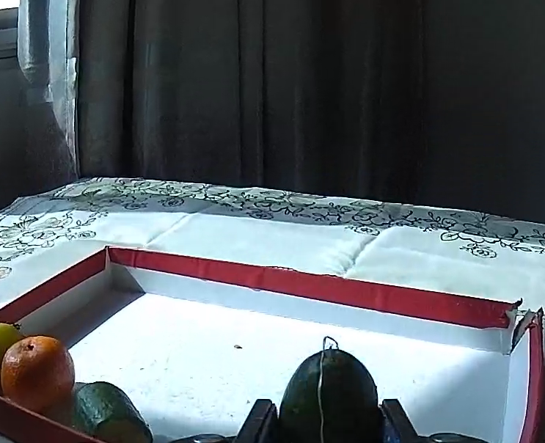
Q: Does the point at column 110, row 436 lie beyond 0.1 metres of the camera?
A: yes
